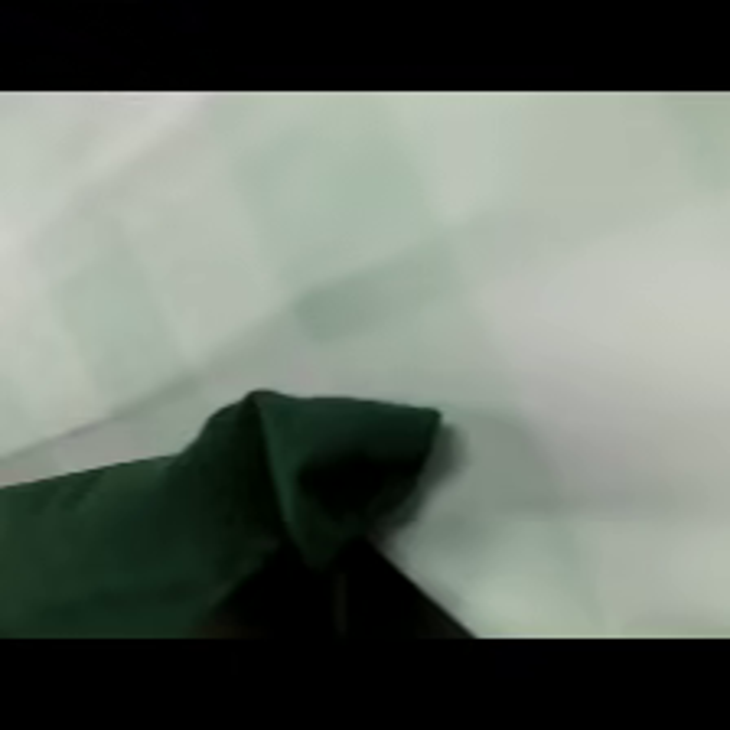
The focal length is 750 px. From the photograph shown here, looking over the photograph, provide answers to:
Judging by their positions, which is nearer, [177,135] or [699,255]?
[699,255]

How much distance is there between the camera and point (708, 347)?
0.116 meters

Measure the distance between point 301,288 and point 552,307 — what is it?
5.4cm

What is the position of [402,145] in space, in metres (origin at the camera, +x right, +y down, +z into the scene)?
(0.015, -0.046, 0.132)

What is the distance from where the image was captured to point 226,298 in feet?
0.562

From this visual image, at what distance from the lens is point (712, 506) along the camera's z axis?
0.412 feet

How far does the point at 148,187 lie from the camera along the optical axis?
0.173 m

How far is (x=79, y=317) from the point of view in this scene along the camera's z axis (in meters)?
0.205

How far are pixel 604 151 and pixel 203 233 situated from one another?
0.088 meters

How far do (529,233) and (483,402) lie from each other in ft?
0.111

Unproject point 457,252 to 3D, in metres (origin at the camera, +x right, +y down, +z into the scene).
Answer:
(0.025, -0.027, 0.134)

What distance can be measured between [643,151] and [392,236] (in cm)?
4.5

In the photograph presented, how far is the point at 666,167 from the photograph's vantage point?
11.1 cm

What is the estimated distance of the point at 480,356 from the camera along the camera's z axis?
0.140 metres

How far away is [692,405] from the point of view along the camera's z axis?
0.397 feet

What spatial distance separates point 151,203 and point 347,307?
0.055 meters

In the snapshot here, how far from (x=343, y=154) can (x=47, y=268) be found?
0.340 feet

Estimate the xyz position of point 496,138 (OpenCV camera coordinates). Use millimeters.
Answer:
(30, -44, 123)

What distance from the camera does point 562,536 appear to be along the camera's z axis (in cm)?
14.4

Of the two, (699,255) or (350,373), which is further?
(350,373)
